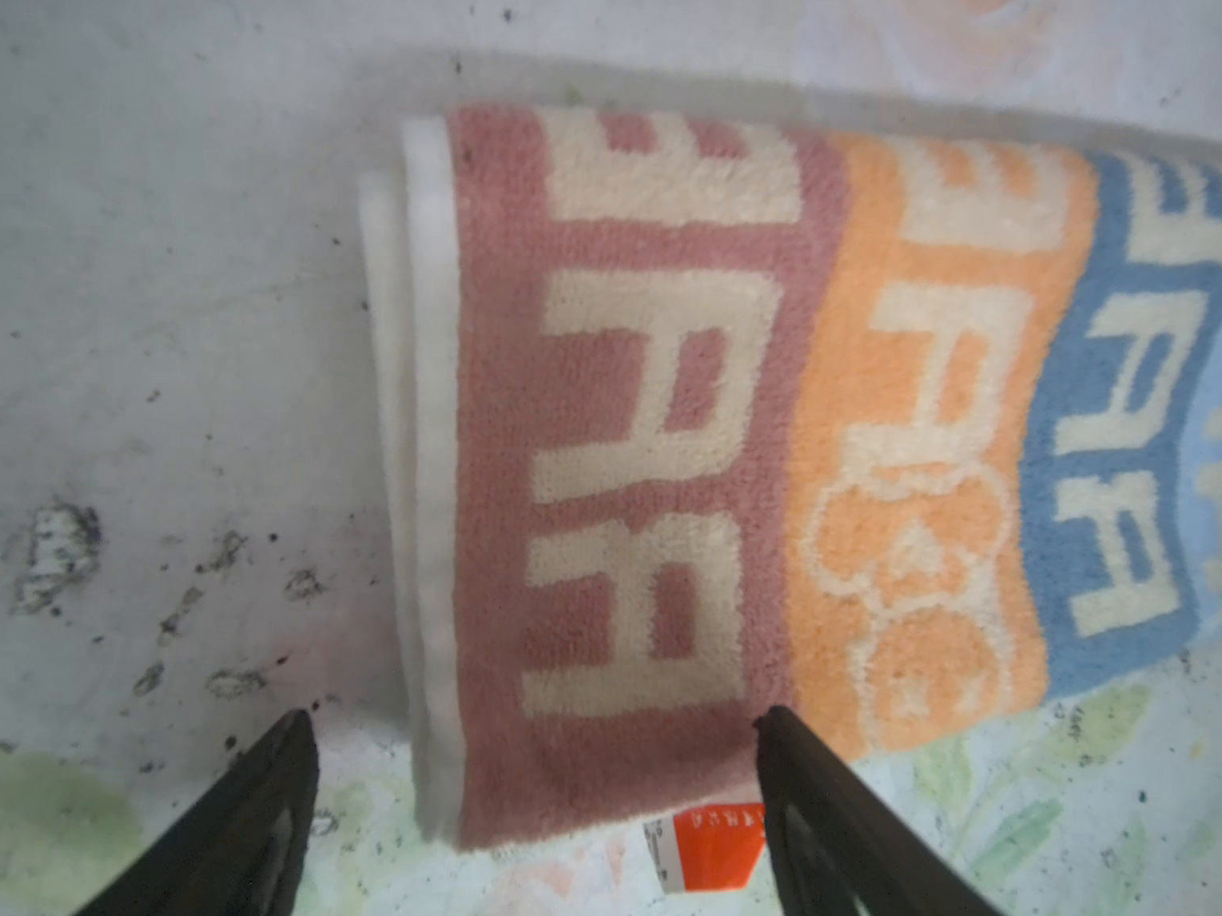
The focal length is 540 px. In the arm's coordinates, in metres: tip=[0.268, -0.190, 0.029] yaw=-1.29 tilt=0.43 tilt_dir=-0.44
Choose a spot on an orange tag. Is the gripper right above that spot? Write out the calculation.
Orange tag: at (714, 846)
Where the gripper would land: (536, 747)
Offset right in the picture ≈ 0.046 m
Offset up in the picture ≈ -0.040 m
Picture right, in the arm's axes = (cos(yaw), sin(yaw)) = (cos(-1.29), sin(-1.29)) = (0.277, -0.961)
Picture up, in the arm's axes = (-sin(yaw), cos(yaw)) = (0.961, 0.277)
Move = offset right * picture right + offset up * picture up = 0.046 * (0.277, -0.961) + (-0.040) * (0.961, 0.277) = (-0.026, -0.055) m
Goal = tip + move = (0.268, -0.190) + (-0.026, -0.055) = (0.242, -0.245) m
Length of the move = sqrt((-0.026)^2 + (-0.055)^2) = 0.061 m
Lined up (within 0.02 m)? 0.061 >= 0.02, so no
